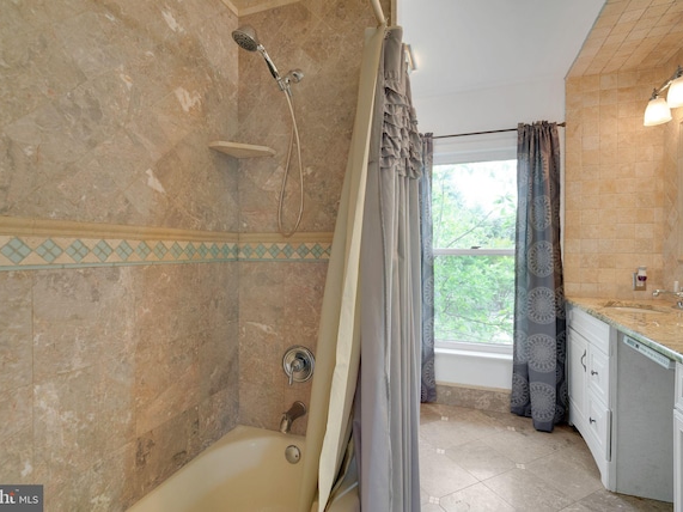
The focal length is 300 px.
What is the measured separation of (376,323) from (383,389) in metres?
0.21

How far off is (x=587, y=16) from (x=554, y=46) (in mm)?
266

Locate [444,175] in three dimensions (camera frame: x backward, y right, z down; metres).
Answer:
(-2.81, 0.96, -0.75)

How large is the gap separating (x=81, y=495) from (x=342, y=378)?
799 millimetres

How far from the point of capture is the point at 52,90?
0.80 metres

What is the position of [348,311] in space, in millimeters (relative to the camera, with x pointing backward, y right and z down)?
(-909, 23, 166)

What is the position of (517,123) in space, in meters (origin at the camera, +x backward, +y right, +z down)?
(-2.49, 1.45, -1.09)

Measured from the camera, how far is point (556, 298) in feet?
7.62

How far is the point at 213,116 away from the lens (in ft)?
4.38

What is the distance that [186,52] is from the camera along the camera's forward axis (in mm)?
1189

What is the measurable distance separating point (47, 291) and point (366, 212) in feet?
2.94

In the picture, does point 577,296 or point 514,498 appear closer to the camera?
point 514,498

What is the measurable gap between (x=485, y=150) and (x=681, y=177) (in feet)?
4.06

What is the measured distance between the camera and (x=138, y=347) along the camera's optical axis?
1026mm

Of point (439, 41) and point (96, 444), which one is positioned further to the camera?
point (439, 41)

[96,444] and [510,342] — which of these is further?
[510,342]

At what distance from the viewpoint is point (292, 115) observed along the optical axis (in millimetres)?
1278

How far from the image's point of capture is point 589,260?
2.33 metres

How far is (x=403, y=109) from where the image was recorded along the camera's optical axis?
1111 millimetres

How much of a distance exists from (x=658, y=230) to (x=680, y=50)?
118 centimetres

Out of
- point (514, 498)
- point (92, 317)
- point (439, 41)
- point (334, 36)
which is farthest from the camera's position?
point (439, 41)

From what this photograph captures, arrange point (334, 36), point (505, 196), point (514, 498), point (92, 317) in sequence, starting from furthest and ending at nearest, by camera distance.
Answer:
point (505, 196)
point (514, 498)
point (334, 36)
point (92, 317)

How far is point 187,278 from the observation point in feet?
3.99
